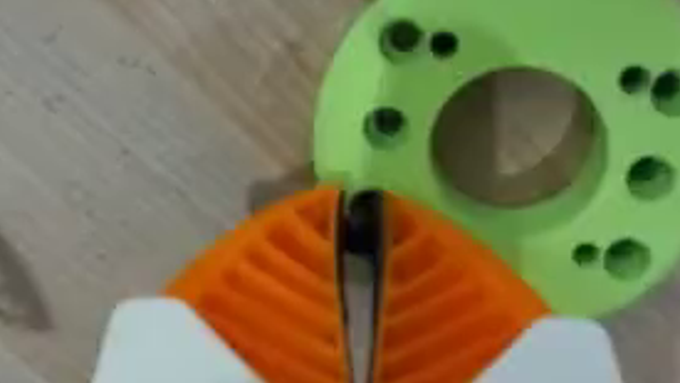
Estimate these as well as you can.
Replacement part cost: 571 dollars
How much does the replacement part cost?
The replacement part costs 571 dollars.
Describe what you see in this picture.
A gripper with ribbed orange fingers and white parts is reaching toward a round green piece with a large central hole and several smaller holes, over a wooden surface.
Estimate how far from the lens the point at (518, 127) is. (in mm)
222
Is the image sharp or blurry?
Somewhat blurry
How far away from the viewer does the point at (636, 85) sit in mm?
201
